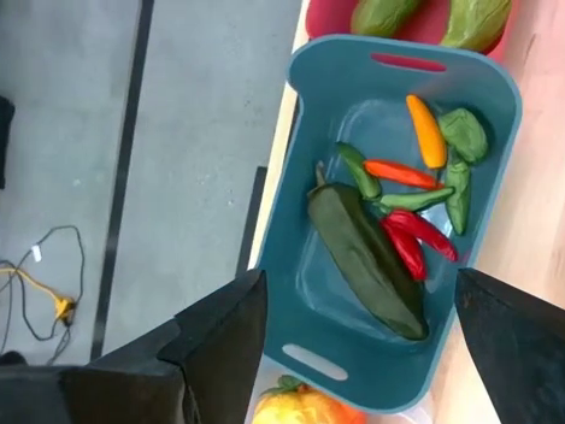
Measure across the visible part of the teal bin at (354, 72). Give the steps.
Physical size ~ 20.7 cm
Edges: (355, 405), (413, 43)
Size in pixels = sqrt((413 - 355)**2 + (405 - 43)**2) = 367 px
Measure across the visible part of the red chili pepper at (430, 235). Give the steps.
Physical size ~ 5.0 cm
Edges: (392, 213), (455, 250)
Size in pixels = sqrt((455 - 392)**2 + (250 - 213)**2) = 73 px
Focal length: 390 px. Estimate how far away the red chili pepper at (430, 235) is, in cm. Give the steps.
Depth = focal length * physical size / size in pixels = 390 * 5.0 / 73 = 26.7 cm
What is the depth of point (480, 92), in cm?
22.8
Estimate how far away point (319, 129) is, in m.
0.290
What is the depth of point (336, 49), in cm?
24.0
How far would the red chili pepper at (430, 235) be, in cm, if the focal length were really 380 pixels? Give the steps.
Depth = focal length * physical size / size in pixels = 380 * 5.0 / 73 = 26.0 cm
